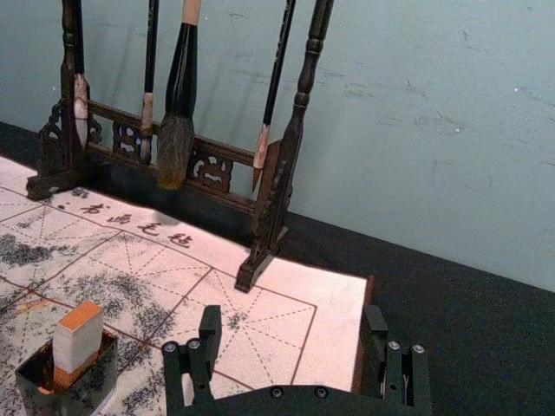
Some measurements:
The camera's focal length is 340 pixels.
When the block and the holder are compared by camera distance, the farther is the holder.
